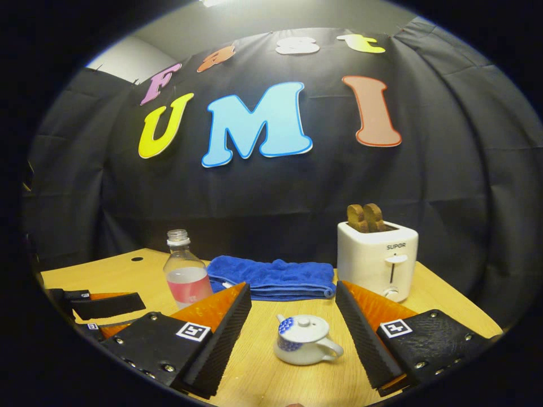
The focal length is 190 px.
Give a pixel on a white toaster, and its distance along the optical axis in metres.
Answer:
[377, 258], 0.232 metres

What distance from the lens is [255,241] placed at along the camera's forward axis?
0.53 m

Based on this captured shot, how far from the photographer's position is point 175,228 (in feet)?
1.97

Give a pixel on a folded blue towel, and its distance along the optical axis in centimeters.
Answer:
(272,277), 39.0 centimeters

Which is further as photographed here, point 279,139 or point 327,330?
point 279,139

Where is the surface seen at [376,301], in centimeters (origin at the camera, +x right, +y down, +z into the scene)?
(7.0, 7.6, 8.9)

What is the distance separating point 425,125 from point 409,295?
57.9 centimetres

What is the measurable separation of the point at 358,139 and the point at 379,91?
25.2 centimetres

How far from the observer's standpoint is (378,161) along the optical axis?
43.9 cm

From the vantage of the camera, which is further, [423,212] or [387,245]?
[423,212]

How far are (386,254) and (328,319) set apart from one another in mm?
164

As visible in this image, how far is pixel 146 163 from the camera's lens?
2.044 ft

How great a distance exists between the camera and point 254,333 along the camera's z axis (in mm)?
220

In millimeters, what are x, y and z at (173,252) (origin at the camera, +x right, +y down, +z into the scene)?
(-121, 66, 190)

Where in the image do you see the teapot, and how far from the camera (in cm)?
[304,341], 13.4 cm

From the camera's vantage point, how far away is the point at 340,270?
38.4 centimetres

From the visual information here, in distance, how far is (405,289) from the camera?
219 mm

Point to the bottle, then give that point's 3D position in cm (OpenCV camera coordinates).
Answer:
(186, 276), at (-10.3, 9.5, 18.0)

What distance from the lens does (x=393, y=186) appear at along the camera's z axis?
430 millimetres

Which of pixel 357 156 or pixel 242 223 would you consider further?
pixel 242 223

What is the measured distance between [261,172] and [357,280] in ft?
1.29
